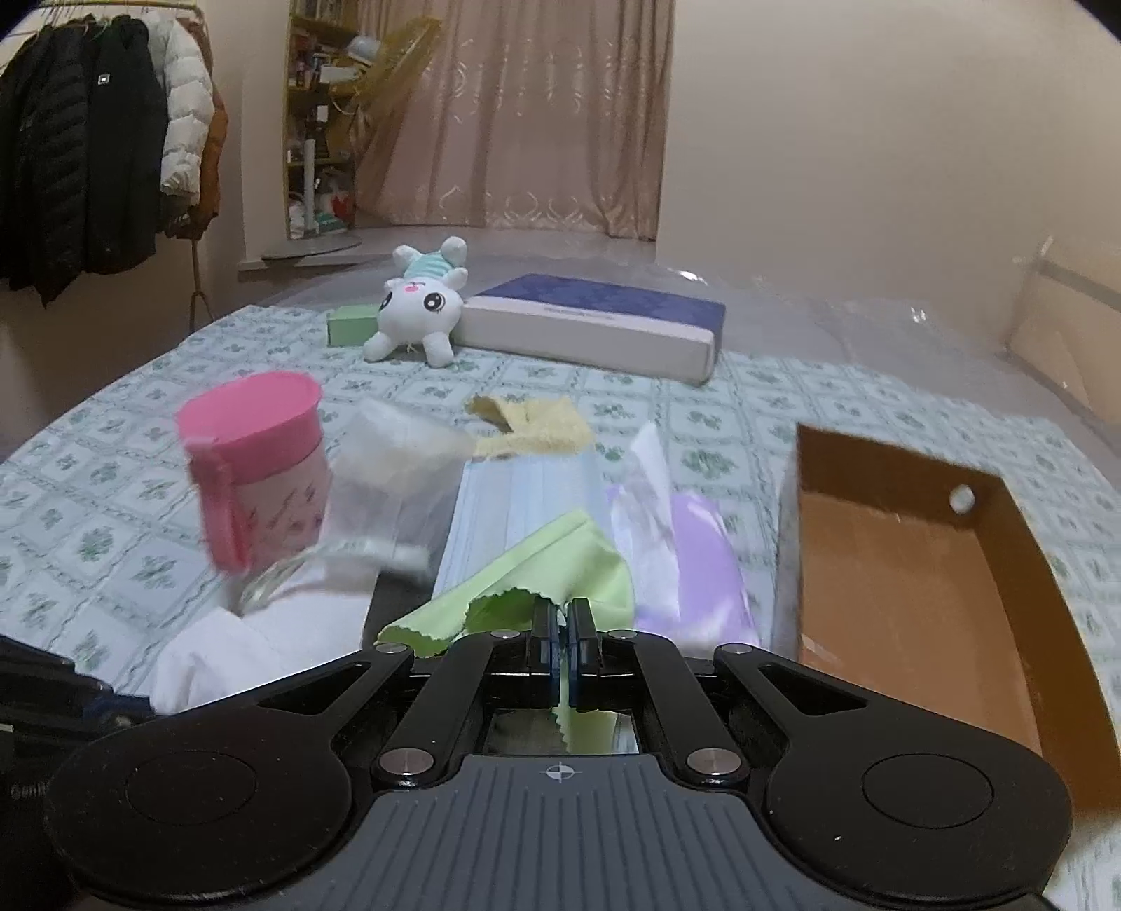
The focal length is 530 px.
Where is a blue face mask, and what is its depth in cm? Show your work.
Pixel: (518, 504)
Endpoints: (449, 530), (602, 478)
Size in pixels = sqrt((602 - 449)^2 + (530 - 478)^2) = 162 px
Physical size: about 9.8 cm
Depth = focal length * physical size / size in pixels = 530 * 9.8 / 162 = 32.1 cm
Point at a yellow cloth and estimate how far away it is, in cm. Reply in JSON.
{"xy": [532, 420], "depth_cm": 48.3}
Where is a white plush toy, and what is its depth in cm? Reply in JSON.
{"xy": [420, 301], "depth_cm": 63.3}
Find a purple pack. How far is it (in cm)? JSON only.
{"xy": [693, 560], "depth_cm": 25.8}
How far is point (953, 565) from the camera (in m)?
0.35
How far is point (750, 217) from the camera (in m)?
1.24
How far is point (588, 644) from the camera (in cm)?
10.3
